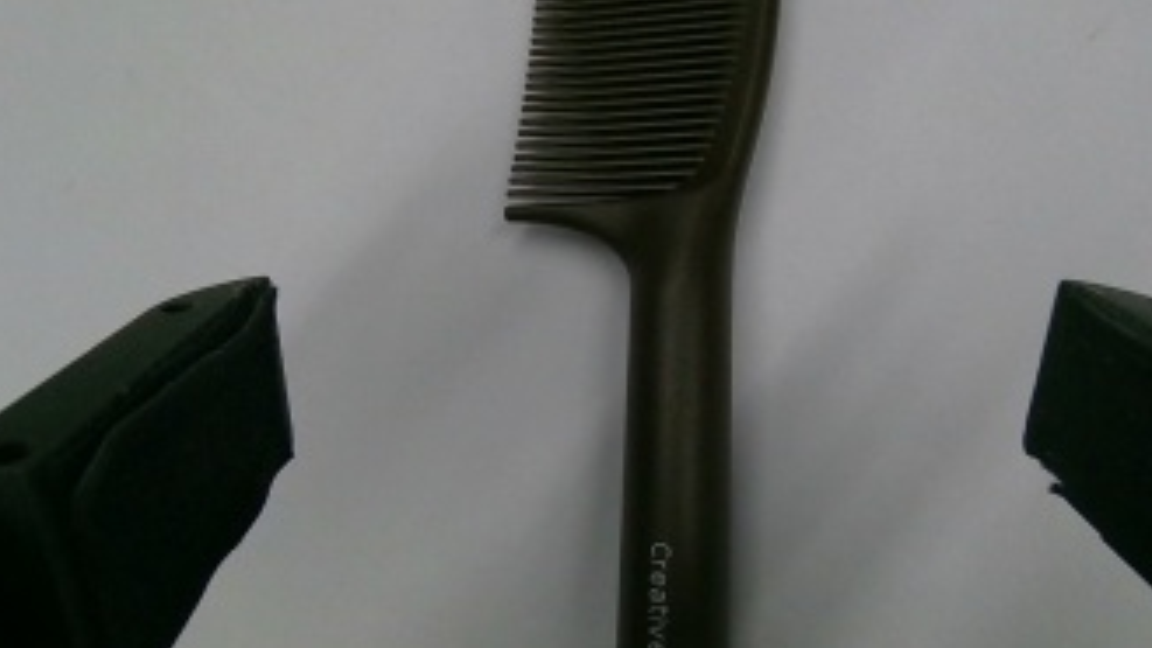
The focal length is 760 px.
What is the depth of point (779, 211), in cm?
15.0
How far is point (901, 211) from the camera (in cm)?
14.6
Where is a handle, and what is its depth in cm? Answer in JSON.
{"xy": [674, 520], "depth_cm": 12.5}
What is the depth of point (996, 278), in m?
0.141
